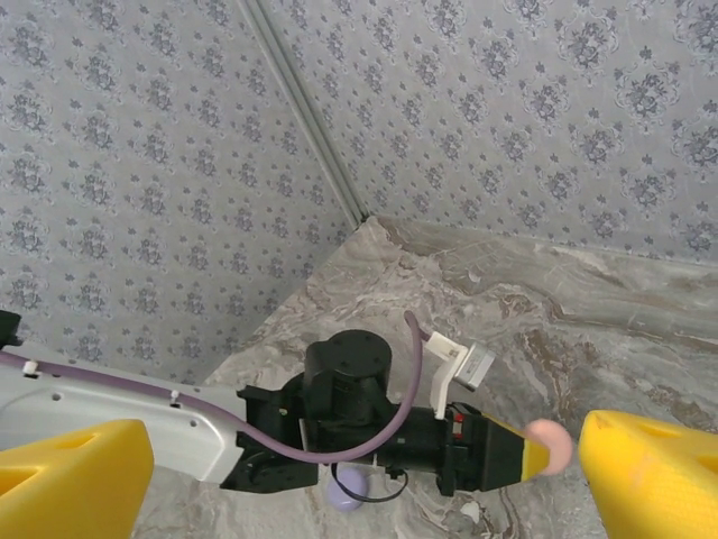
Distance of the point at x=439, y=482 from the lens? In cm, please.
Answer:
roughly 36.1 cm
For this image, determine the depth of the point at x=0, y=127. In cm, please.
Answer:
roughly 59.2 cm
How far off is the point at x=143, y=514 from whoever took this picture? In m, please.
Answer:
roughly 0.625 m
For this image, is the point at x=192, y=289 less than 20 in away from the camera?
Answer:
no
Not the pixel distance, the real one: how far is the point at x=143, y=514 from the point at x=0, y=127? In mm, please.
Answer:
roughly 576 mm
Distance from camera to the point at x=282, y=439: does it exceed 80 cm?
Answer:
no
